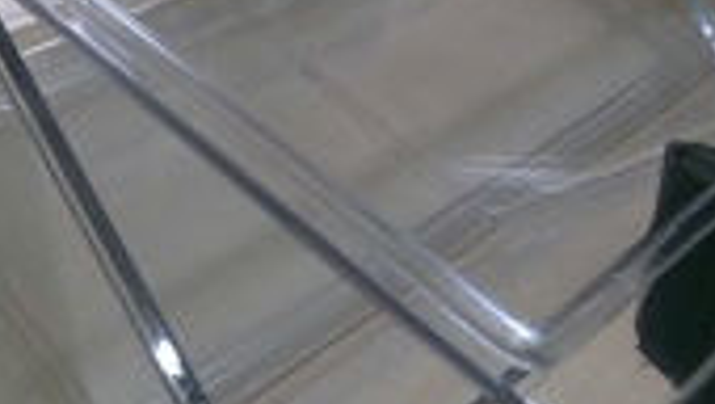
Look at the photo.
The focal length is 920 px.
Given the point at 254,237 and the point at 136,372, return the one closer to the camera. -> Between the point at 254,237 and the point at 136,372, the one more in the foreground is the point at 136,372.
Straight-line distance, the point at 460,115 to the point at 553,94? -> Measured in 3D, the distance from the point at 460,115 to the point at 553,94 is 3.6 cm.
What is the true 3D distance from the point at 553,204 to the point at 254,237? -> The distance of the point at 553,204 from the point at 254,237 is about 8.8 cm.
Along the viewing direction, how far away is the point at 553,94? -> In camera coordinates, the point at 553,94 has a depth of 29.7 cm.
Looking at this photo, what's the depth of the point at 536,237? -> As far as I can tell, the point at 536,237 is 25.5 cm from the camera.
